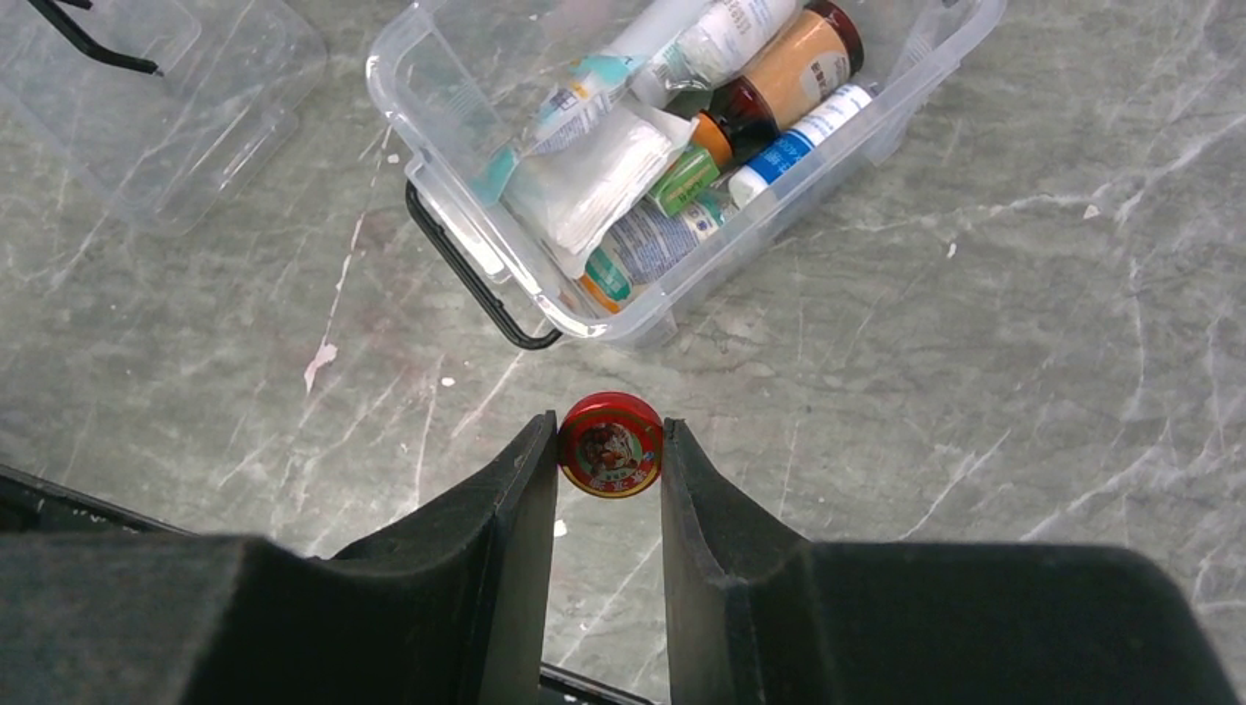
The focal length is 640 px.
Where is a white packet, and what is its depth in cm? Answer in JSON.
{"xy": [578, 187], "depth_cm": 32.2}
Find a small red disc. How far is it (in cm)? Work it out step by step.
Location: (611, 425)
Edge pixels: (610, 392), (610, 497)
Apparent size = 497 - 392 = 105 px
True size ≈ 2.6 cm
Depth = focal length × true size / apparent size = 640 × 2.6 / 105 = 15.8 cm
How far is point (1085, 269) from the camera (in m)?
0.334
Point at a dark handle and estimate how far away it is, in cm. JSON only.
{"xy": [495, 309], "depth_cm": 29.4}
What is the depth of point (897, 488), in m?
0.336
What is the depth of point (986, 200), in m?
0.343
